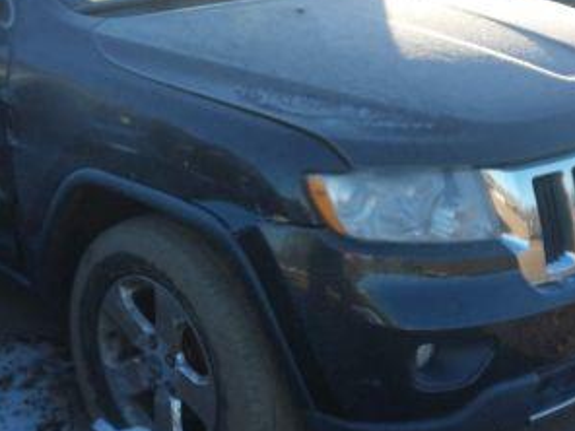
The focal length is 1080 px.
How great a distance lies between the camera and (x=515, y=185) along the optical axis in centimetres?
266

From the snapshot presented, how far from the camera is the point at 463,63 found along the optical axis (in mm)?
2970

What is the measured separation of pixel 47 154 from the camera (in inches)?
125

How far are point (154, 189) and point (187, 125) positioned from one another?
0.68 feet

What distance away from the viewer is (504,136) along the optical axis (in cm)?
265

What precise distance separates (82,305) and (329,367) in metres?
0.94

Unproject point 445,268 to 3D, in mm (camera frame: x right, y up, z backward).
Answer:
(367, -123, -2578)

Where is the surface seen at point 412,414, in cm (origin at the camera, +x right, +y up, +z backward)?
(30, -48, -268)

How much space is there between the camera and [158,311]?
299 centimetres

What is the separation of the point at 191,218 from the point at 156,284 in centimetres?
27

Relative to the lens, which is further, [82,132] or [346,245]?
[82,132]

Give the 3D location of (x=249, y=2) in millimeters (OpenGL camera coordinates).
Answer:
(-121, 683, -3432)

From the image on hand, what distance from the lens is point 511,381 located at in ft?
8.94

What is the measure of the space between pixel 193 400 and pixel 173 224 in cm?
49

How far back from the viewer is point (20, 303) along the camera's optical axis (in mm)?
4289

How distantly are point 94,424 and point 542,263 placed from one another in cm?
147

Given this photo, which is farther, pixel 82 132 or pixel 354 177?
pixel 82 132

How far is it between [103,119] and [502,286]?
1.16 m

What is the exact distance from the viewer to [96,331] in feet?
10.6

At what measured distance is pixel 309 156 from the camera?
2.57 metres

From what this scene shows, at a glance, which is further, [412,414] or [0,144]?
[0,144]
